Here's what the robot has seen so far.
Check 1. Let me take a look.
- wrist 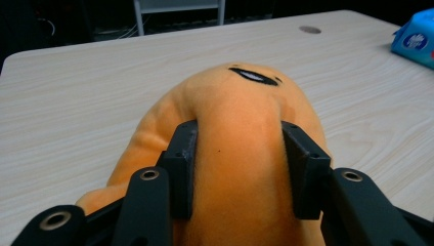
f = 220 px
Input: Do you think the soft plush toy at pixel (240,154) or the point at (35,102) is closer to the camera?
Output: The soft plush toy at pixel (240,154).
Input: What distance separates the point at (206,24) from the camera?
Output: 228.3 cm.
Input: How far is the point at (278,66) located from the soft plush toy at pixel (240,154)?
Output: 30.1 cm.
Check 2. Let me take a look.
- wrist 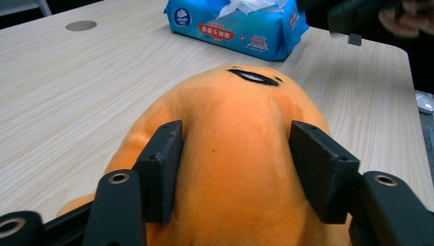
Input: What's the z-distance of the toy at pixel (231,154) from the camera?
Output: 8.4 cm.
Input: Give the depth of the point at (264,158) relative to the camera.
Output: 8.5 cm.
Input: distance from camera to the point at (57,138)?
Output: 20.4 cm.
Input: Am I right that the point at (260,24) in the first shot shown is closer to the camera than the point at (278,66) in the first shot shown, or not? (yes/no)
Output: No.
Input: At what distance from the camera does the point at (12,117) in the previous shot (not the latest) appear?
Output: 23.7 cm.
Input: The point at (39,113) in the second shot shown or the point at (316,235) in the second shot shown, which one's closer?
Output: The point at (316,235) in the second shot shown.
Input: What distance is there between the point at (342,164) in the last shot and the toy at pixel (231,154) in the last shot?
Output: 3.7 cm.
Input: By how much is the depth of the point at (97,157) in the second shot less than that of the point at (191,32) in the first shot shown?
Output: 24.6 cm.
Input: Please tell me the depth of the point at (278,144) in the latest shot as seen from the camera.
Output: 9.1 cm.
